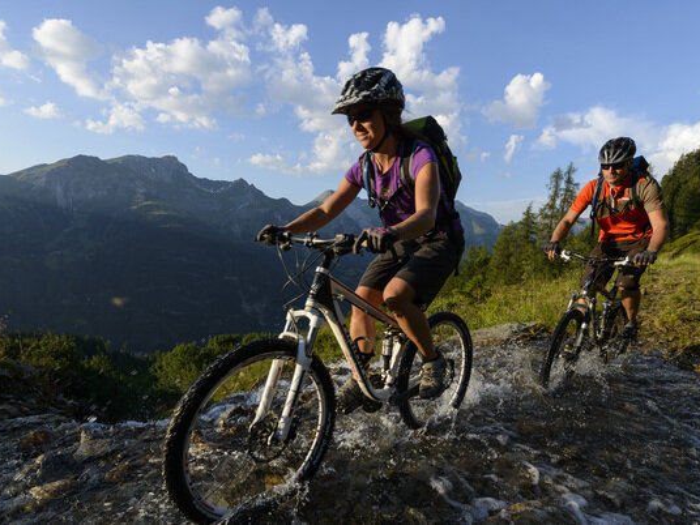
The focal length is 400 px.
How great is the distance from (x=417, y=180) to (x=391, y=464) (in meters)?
2.38

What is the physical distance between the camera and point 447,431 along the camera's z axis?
3.94 m

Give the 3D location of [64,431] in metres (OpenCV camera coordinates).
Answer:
(-2.94, 1.76, 4.51)

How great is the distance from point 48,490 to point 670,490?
4632 mm

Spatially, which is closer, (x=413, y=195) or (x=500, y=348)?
(x=413, y=195)

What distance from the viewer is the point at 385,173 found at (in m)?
3.84

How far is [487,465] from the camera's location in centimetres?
326

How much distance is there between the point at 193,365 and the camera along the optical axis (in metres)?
25.0

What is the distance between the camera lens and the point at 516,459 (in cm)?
335

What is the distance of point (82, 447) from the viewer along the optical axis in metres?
3.90

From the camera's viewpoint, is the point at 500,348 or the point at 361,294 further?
the point at 500,348

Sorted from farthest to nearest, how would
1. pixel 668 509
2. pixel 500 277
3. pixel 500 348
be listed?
pixel 500 277
pixel 500 348
pixel 668 509

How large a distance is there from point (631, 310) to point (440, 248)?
13.1 ft

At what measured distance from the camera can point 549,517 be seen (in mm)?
2580

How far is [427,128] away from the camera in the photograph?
12.2ft

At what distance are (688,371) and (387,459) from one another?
5.40 metres

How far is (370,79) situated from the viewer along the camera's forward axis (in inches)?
139

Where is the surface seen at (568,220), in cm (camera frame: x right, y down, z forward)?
(317, -62, 556)

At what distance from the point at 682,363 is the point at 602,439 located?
148 inches

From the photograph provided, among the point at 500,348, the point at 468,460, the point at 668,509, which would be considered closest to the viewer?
the point at 668,509

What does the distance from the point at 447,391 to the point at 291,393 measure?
247 centimetres

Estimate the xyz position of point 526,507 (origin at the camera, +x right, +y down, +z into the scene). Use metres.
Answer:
(1.23, 1.69, 2.70)

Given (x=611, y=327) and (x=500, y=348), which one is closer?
(x=611, y=327)
